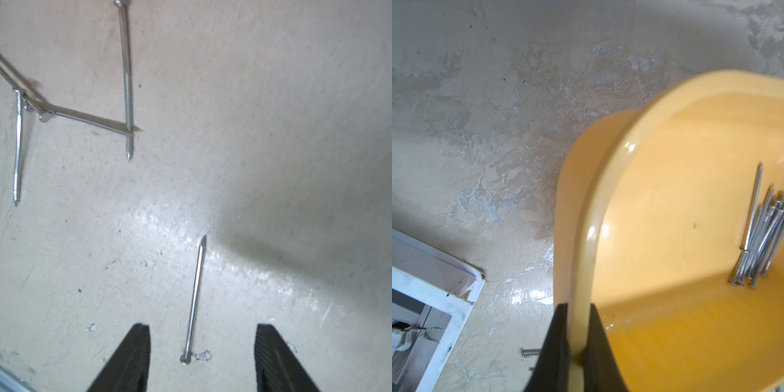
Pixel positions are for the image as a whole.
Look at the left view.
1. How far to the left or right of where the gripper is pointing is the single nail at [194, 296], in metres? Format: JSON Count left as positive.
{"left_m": 0.005}
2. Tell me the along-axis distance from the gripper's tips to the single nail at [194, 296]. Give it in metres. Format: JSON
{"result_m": 0.049}
